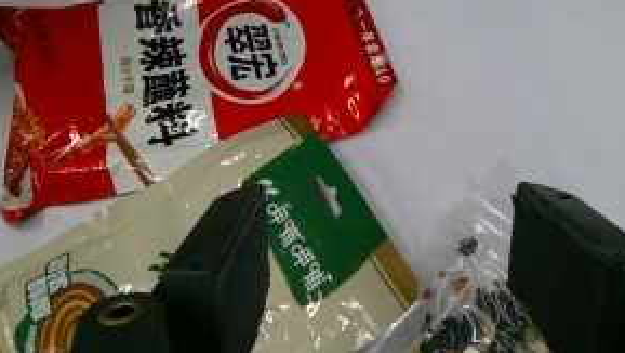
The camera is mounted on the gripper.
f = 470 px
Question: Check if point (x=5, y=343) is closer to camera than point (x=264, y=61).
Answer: yes

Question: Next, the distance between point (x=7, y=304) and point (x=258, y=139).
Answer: 13.6 cm

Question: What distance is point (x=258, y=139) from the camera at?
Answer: 24.3 cm

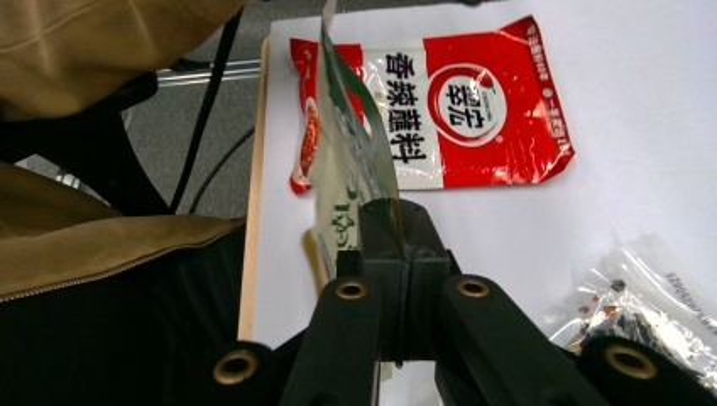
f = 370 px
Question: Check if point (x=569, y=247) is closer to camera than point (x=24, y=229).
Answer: yes

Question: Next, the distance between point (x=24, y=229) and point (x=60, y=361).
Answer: 13.4 cm

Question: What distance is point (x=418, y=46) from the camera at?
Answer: 33.5 cm

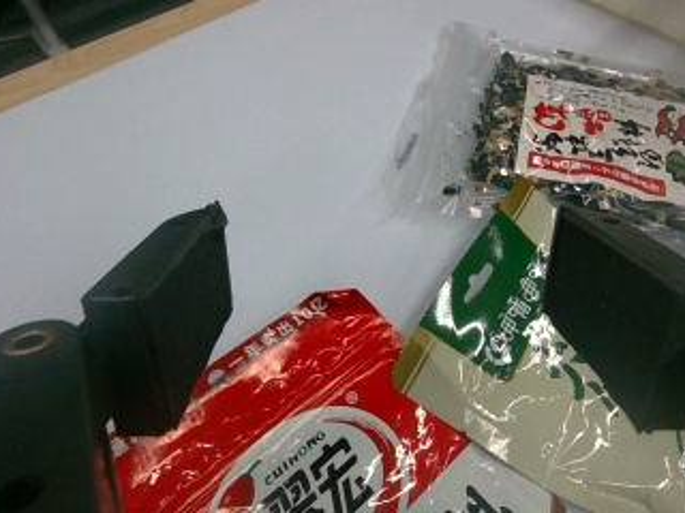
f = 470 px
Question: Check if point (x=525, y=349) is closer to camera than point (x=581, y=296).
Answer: no

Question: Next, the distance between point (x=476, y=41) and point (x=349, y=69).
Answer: 10.0 cm

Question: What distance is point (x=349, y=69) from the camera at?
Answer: 35.0 cm

